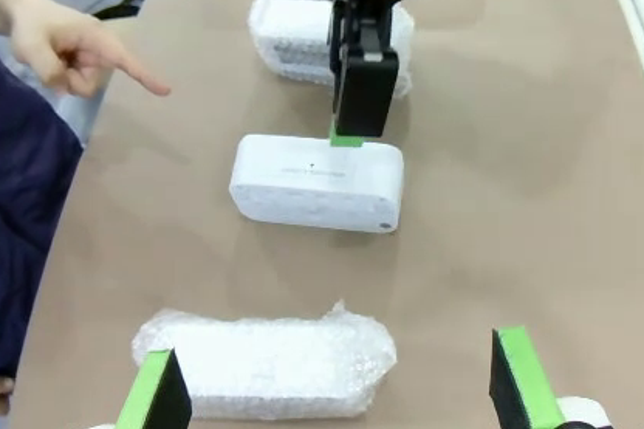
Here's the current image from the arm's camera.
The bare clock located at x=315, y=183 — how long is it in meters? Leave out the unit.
0.131

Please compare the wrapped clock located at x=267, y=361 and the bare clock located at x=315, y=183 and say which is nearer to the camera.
wrapped clock

